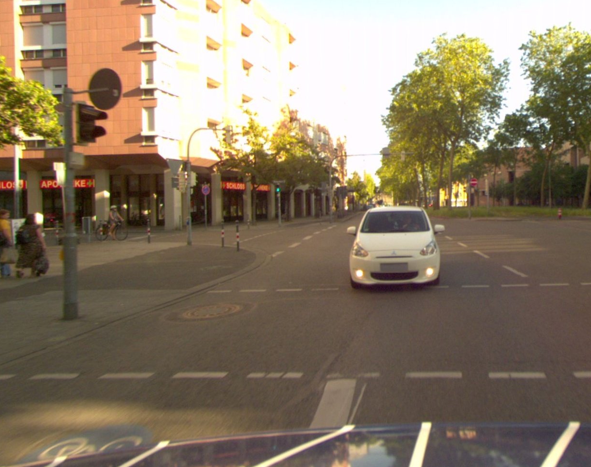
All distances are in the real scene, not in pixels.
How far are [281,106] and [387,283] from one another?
41.4m

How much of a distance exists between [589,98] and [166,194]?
36.7 meters

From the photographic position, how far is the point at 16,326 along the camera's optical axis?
8.12 m

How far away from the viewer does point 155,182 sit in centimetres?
3941

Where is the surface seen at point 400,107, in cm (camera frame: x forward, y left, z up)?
(4090, -1024, 1218)

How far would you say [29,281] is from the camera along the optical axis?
43.0ft

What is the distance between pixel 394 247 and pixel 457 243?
9233 mm

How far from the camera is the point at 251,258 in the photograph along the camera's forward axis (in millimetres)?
15097

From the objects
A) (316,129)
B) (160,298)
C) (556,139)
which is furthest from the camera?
(316,129)

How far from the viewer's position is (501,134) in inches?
2304

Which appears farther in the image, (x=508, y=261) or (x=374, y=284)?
(x=508, y=261)

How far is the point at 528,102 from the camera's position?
4778 cm

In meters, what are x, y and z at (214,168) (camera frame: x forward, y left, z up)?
(36.69, 5.53, 5.04)

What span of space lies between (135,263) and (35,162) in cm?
2386

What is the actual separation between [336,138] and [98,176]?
1507 inches

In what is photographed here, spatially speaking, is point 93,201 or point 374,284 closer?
point 374,284

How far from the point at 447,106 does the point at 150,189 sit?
28.5 meters

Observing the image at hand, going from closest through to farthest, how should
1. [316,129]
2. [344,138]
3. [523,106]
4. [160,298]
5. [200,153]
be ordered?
1. [160,298]
2. [200,153]
3. [523,106]
4. [316,129]
5. [344,138]

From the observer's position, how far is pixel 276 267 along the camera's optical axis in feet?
41.7

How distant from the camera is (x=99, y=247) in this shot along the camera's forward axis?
21.7m

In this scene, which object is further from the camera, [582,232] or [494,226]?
[494,226]

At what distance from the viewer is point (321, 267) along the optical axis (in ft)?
39.8

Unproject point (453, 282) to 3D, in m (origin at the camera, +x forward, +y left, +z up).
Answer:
(8.40, -3.21, -1.02)
